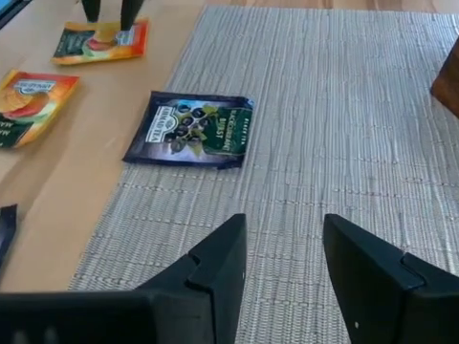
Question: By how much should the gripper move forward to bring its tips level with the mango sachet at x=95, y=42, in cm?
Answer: 19.9

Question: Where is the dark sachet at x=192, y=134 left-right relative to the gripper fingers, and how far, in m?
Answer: left: 0.056

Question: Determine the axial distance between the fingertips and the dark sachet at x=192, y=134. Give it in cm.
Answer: 10.9

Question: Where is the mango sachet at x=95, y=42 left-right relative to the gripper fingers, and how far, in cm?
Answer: left: 15.7

